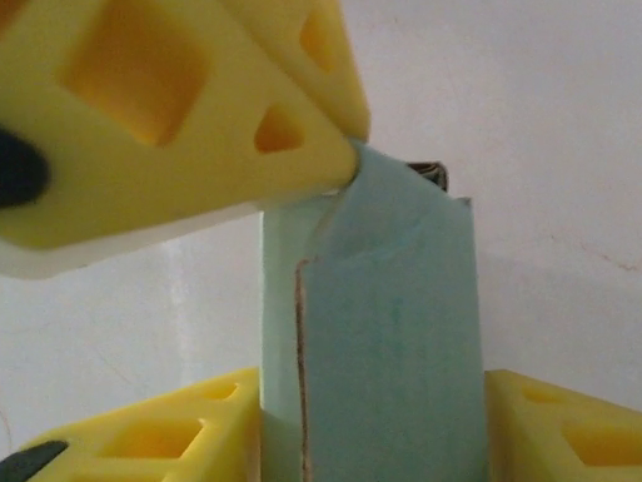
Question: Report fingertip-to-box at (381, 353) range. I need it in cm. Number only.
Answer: 3.9

